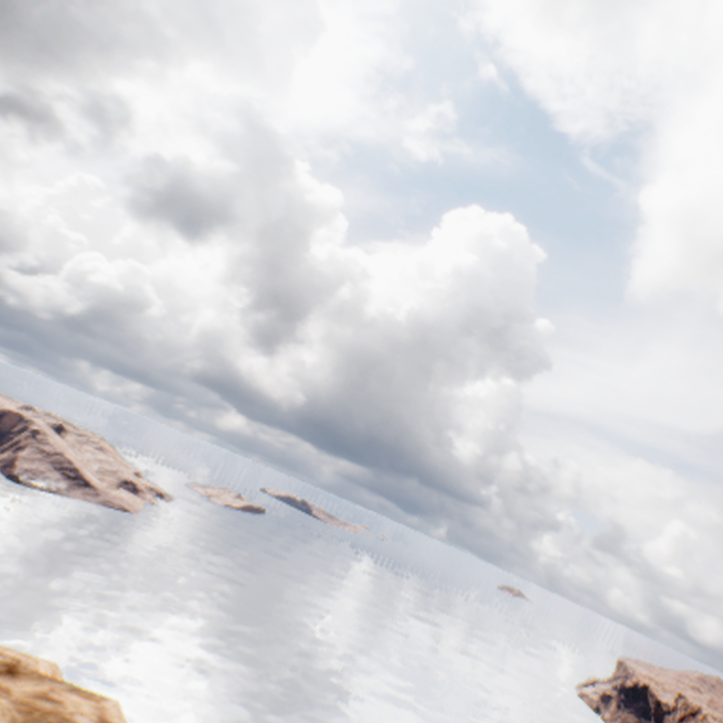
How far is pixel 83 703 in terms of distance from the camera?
4239 mm

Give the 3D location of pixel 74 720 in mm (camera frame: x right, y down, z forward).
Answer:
(-1578, 2006, 3992)

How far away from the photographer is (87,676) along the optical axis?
71926 millimetres

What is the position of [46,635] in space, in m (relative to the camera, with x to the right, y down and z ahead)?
(-34.25, 29.83, 77.65)

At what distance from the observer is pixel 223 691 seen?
80.5m

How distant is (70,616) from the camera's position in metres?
85.1

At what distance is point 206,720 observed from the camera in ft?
237

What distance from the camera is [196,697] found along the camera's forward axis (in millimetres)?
76551

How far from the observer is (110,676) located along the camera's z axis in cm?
7374

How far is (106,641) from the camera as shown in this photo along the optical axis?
269ft

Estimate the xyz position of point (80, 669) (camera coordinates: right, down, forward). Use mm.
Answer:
(-28545, 31607, 72857)

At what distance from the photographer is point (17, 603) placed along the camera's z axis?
3277 inches
